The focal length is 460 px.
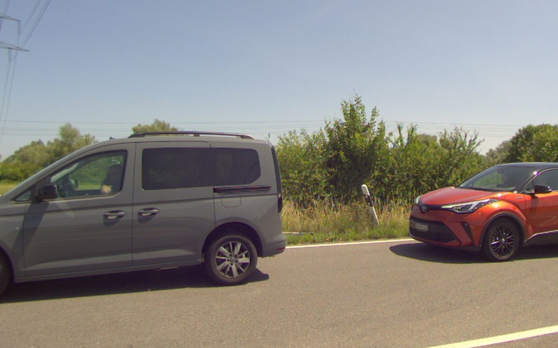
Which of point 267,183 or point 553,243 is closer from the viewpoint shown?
point 267,183

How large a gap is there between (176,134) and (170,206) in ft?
2.79

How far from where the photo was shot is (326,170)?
18.0 meters

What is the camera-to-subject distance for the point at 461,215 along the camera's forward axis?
7.10 m

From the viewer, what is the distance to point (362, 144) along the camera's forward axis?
18.7 m

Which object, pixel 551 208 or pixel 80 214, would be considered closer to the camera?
pixel 80 214

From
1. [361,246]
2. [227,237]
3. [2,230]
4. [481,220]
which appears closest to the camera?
[2,230]

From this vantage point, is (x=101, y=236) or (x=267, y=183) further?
(x=267, y=183)

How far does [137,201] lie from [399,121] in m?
15.9

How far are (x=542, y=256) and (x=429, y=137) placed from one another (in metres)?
14.3

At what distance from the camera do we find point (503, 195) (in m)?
7.27

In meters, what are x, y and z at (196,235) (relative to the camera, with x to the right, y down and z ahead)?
(-0.99, 0.71, 5.61)

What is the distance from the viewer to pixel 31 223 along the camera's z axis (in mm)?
5063

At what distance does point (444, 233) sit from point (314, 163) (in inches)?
456

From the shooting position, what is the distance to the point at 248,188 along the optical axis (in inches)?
227

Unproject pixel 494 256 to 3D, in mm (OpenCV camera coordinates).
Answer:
(3421, 1249, 7212)

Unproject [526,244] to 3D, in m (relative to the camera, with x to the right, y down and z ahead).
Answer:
(4.50, 1.23, 8.22)

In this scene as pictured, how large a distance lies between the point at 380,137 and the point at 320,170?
3.06m

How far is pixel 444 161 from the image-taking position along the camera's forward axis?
2038 cm

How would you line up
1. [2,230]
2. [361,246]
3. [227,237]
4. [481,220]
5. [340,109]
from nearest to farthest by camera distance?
1. [2,230]
2. [227,237]
3. [481,220]
4. [361,246]
5. [340,109]

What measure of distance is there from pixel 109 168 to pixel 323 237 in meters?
4.68

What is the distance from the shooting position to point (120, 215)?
534cm

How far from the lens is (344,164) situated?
752 inches
